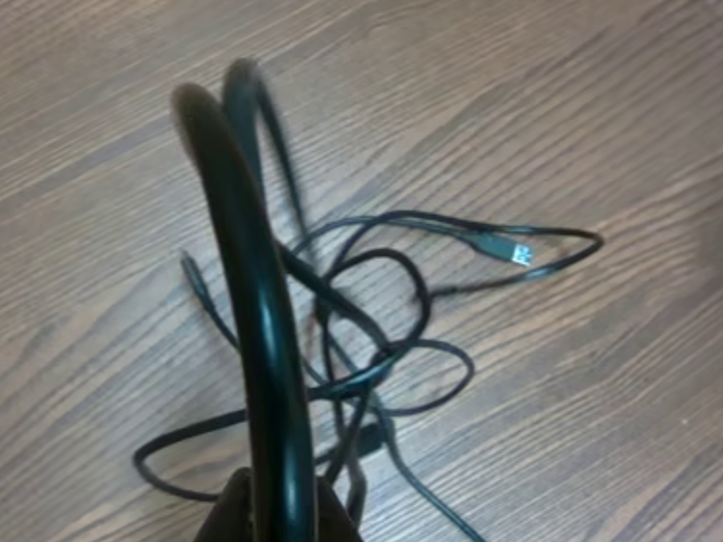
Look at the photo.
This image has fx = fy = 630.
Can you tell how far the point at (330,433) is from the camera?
40.0 cm

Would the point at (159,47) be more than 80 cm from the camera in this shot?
No

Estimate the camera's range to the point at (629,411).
43.4 cm

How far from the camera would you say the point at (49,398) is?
37.9 cm

